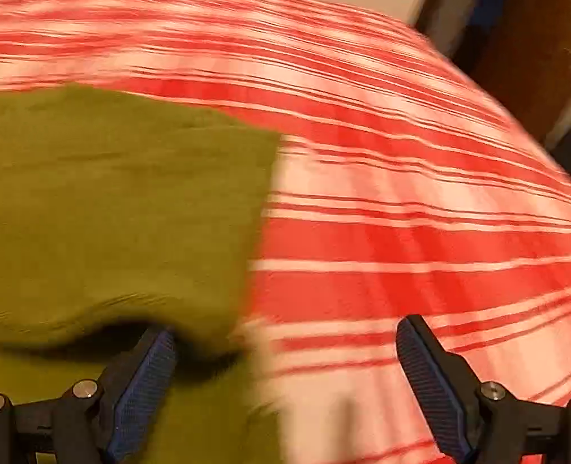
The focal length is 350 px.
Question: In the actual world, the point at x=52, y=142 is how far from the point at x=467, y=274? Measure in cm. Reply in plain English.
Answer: Somewhere around 29.9 centimeters.

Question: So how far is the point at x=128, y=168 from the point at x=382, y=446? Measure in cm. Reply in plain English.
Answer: ~19.6 centimeters

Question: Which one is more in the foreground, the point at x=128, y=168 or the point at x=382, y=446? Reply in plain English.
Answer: I'd say the point at x=382, y=446.

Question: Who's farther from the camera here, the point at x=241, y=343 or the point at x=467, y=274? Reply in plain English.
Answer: The point at x=467, y=274, I'd say.

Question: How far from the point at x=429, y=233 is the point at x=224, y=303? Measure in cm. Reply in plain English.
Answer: 16.8 centimeters

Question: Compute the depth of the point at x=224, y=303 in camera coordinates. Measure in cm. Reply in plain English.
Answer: Roughly 13.3 centimeters from the viewpoint.

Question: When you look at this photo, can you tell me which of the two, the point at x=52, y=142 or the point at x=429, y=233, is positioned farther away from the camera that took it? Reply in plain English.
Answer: The point at x=429, y=233 is further away.

